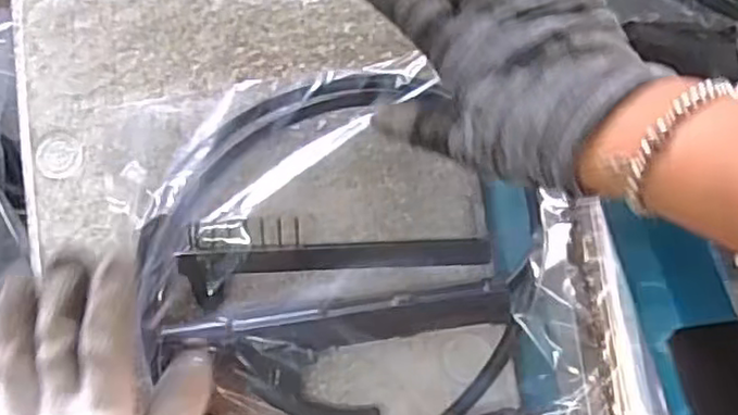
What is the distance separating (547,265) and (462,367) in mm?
77

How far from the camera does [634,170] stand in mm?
288

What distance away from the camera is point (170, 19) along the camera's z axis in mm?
450

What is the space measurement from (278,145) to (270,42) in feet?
0.224

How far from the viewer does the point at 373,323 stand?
0.394 metres

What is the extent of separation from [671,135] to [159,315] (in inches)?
10.69

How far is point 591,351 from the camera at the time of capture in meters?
0.413

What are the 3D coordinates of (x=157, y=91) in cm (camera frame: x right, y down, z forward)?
(-13.5, -7.3, 43.9)

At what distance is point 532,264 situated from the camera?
0.412m

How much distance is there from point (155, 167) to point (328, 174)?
0.108 meters

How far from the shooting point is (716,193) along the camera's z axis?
0.270m

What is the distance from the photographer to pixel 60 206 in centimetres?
41.7

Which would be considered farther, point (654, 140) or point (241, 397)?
point (241, 397)

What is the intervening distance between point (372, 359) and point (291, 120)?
0.499 ft

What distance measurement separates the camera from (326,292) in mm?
419

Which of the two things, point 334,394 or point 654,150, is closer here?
point 654,150

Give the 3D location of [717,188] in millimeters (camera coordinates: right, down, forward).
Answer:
(121, -6, 270)

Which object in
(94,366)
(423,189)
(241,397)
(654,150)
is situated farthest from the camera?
(423,189)

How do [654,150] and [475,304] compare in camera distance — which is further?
[475,304]

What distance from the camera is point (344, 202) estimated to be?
44.0 centimetres

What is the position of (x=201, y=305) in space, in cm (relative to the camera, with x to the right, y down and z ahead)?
(-9.9, 5.8, 40.5)

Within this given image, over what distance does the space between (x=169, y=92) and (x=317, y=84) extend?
0.314 ft

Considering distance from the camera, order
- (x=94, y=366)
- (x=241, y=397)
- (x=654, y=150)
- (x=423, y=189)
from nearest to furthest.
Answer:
(x=654, y=150) → (x=94, y=366) → (x=241, y=397) → (x=423, y=189)
